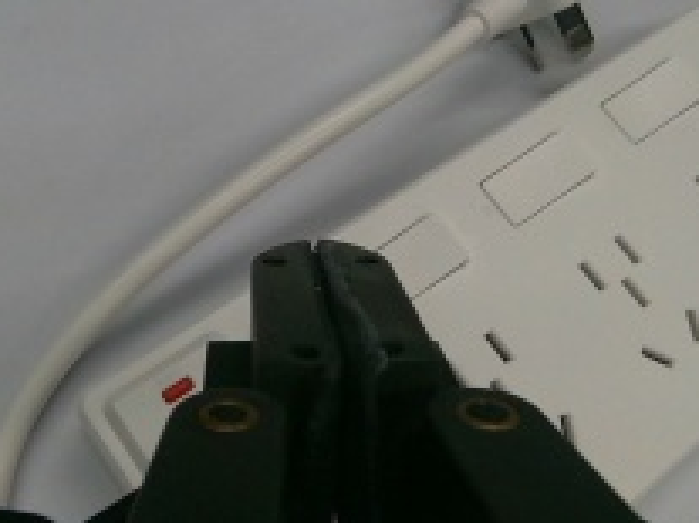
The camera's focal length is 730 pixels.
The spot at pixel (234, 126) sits 19.9 centimetres from the camera.
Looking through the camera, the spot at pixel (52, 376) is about 15.6 centimetres away.
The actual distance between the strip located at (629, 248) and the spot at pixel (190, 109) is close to 11.7 centimetres.
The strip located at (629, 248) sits 18.3 centimetres from the camera.
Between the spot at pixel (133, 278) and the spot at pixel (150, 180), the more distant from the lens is the spot at pixel (150, 180).
